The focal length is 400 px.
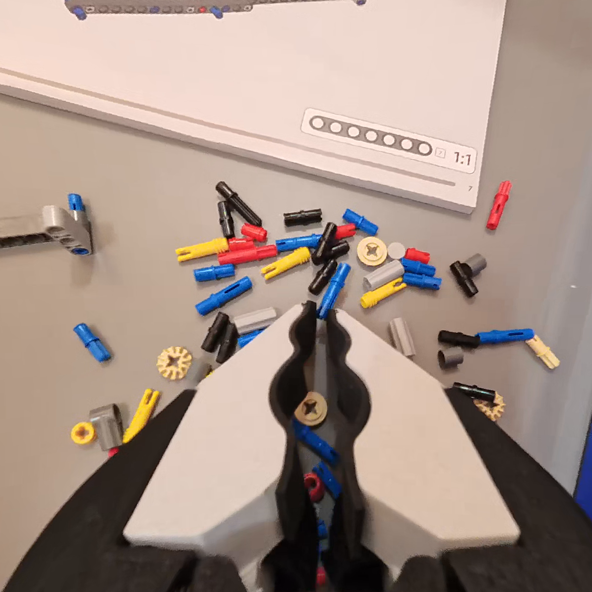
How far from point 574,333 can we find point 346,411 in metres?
0.12

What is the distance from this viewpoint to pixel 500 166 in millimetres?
191

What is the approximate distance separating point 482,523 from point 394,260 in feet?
0.40

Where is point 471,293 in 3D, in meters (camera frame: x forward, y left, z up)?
(0.164, -0.074, 0.000)

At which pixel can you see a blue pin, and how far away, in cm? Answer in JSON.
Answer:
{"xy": [335, 285], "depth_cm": 16.0}

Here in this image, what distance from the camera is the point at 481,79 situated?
0.659ft

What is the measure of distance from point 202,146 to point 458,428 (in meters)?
0.16

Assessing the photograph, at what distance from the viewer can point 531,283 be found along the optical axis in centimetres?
17.1

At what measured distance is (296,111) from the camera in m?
0.19

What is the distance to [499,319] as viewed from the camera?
165mm

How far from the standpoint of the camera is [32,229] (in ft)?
0.54

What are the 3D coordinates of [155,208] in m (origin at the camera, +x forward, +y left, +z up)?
(0.178, 0.057, 0.034)

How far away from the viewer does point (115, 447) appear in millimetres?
141

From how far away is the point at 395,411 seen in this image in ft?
0.28
